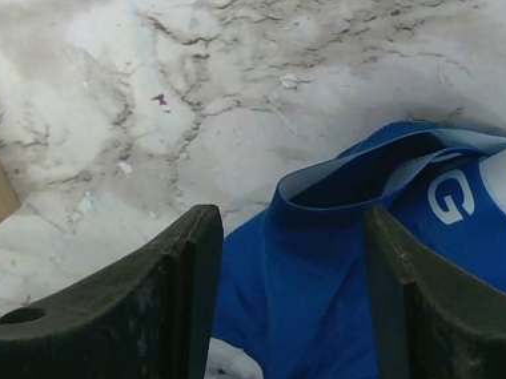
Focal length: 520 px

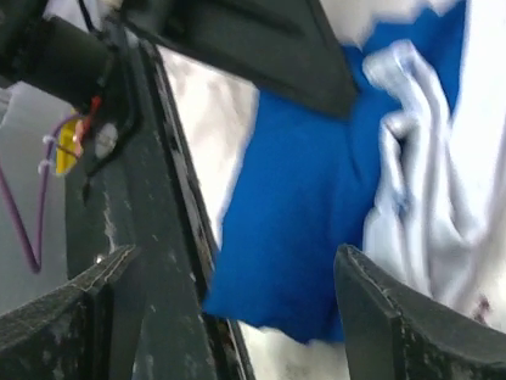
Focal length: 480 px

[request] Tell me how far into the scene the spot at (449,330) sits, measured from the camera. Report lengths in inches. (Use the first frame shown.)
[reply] 2.4 inches.
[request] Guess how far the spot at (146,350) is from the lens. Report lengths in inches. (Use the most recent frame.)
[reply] 10.3 inches.
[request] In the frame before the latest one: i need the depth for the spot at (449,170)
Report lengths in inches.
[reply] 7.0 inches.
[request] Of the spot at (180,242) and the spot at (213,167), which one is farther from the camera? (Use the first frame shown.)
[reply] The spot at (213,167).
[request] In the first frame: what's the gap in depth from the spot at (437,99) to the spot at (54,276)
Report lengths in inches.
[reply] 5.9 inches.
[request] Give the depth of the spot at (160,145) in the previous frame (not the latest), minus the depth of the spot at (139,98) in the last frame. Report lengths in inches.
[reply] -5.1 inches.
